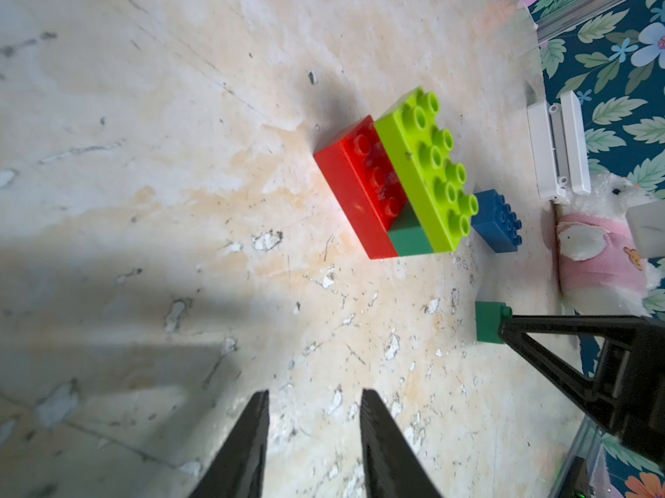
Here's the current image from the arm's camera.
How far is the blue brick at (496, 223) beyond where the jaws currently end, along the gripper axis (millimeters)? The fingertips would draw level with the blue brick at (496, 223) after a forward move of 170 millimeters.
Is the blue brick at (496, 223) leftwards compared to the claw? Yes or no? No
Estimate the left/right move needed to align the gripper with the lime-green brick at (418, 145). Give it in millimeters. The off-center distance of the lime-green brick at (418, 145) from the gripper centerline is 40 millimeters right.
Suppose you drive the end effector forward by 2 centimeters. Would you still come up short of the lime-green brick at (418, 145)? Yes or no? Yes
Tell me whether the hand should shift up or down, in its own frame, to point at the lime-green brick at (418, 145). To aim directly at the lime-green brick at (418, 145), the end effector must shift, in its own frame, up.
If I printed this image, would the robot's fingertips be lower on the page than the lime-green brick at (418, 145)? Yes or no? Yes.
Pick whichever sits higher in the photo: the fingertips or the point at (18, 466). The fingertips are higher in the photo.
